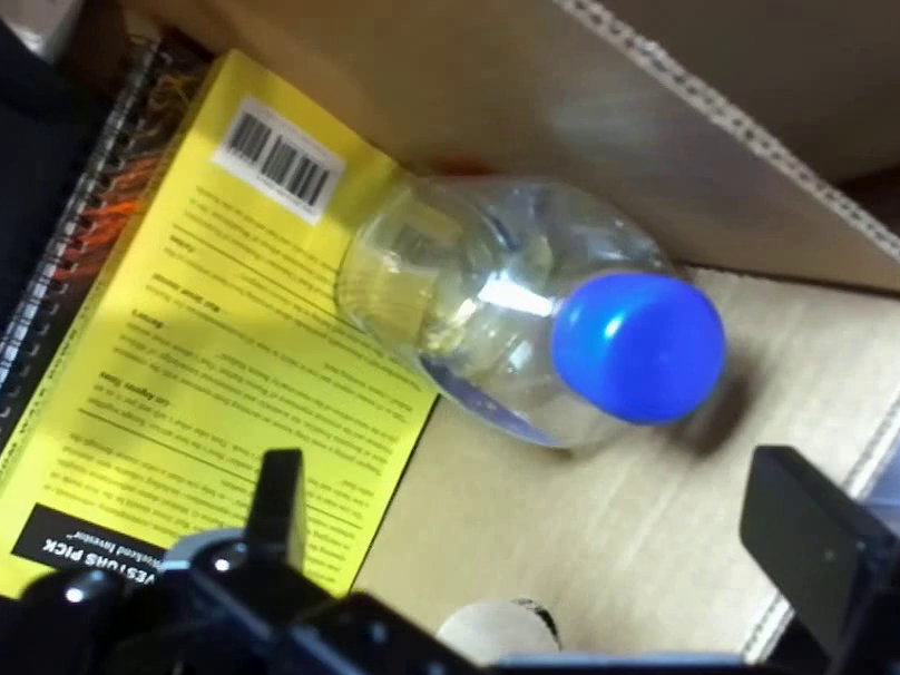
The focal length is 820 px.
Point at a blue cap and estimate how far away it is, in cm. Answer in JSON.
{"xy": [639, 348], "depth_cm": 17.8}
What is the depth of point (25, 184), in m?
0.315
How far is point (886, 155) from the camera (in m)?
0.219
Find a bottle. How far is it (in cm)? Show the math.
Location: (520, 322)
Opposite edges: (463, 405), (616, 210)
Apparent size = √((616 − 463)² + (405 − 210)²) = 248 px
True size ≈ 6.8 cm
Depth = focal length × true size / apparent size = 820 × 6.8 / 248 = 22.5 cm
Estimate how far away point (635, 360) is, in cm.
17.9
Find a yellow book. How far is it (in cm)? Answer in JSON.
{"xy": [217, 367], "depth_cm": 31.3}
